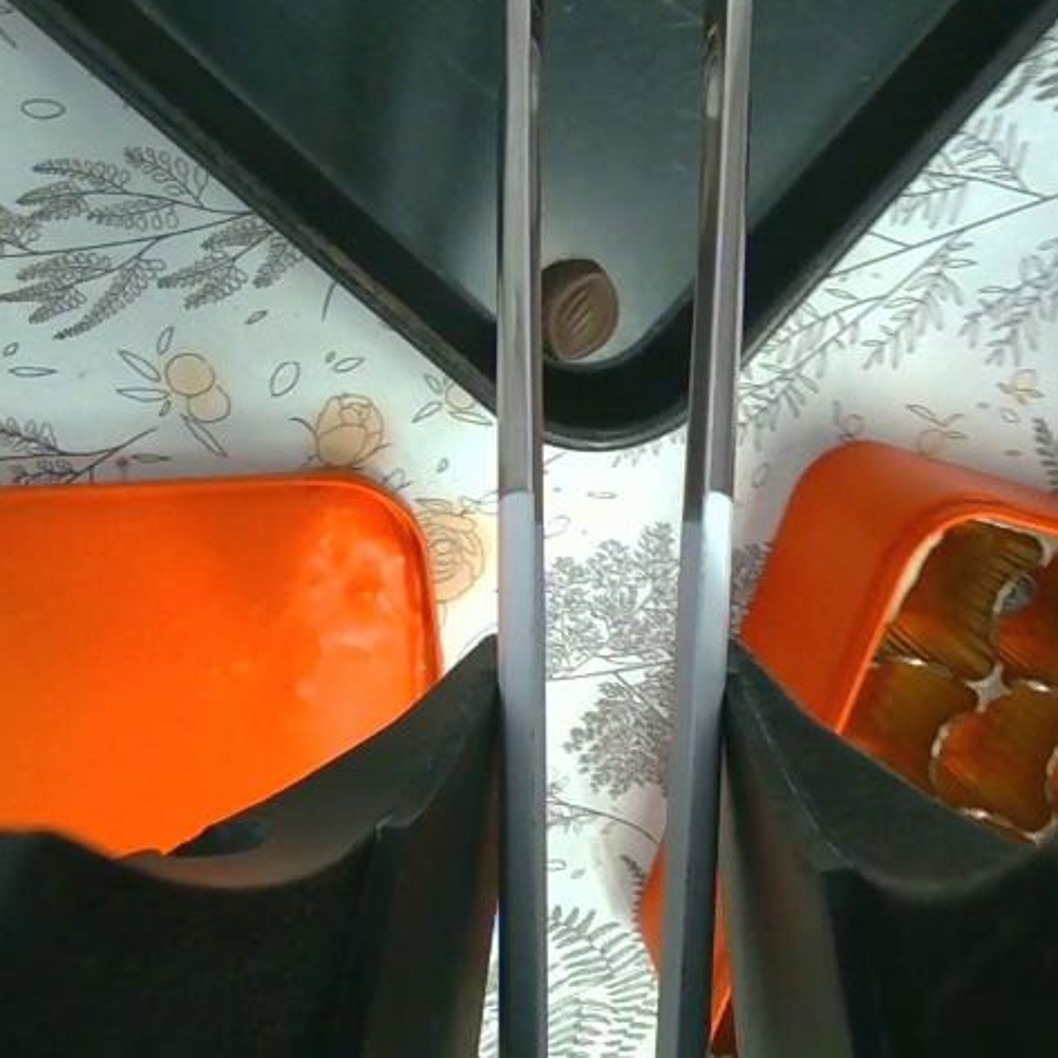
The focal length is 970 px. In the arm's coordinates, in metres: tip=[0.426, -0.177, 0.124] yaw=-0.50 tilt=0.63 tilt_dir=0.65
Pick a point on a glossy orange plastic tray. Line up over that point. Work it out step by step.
Glossy orange plastic tray: pixel (81, 660)
Spot straight below the gripper: (495, 474)
Error right in the image ≈ -0.105 m
Error up in the image ≈ -0.041 m
Image right, in the arm's axes = (cos(yaw), sin(yaw)) = (cos(-0.50), sin(-0.50)) = (0.878, -0.479)
Image up, in the arm's axes = (-sin(yaw), cos(yaw)) = (0.479, 0.878)
Move = error right × image right + error up × image up = -0.105 × (0.878, -0.479) + (-0.041) × (0.479, 0.878) = (-0.112, 0.014) m
New position = tip + move = (0.426, -0.177) + (-0.112, 0.014) = (0.314, -0.163) m
Distance to move = √((-0.112)² + 0.014²) = 0.113 m
Lined up to begin with (within 0.02 m)? 0.113 ≥ 0.02, so no
